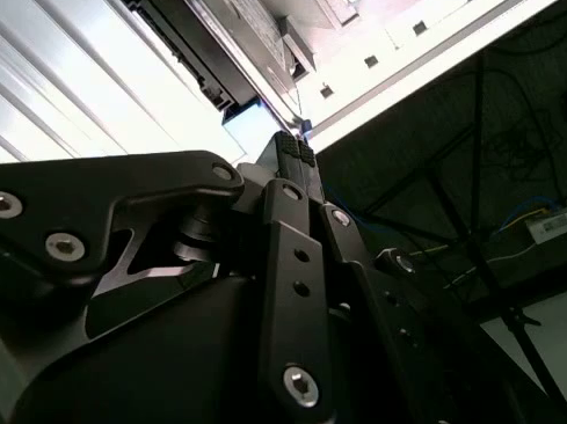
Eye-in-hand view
- What's the distance from my viewpoint to the surface at x=418, y=390, in millimeters? No need to be exact. Number only.
= 76
- At what distance from the camera does the surface at x=458, y=333 appear, in millimeters? No need to be exact. Number only.
= 106
- depth of the surface at x=339, y=411
(in millimeters) No need to be exact. Number only.
= 73
- Checking: how far is the surface at x=196, y=20 from the surface at x=339, y=411, in millimeters? No need to be exact. Number only.
= 151
- Find the distance between the surface at x=428, y=348 and the camera. (in millimeters) No need to be exact. Number only.
= 89
- Camera distance of the surface at x=202, y=269, in millimeters? No need to be exact. Number only.
= 111
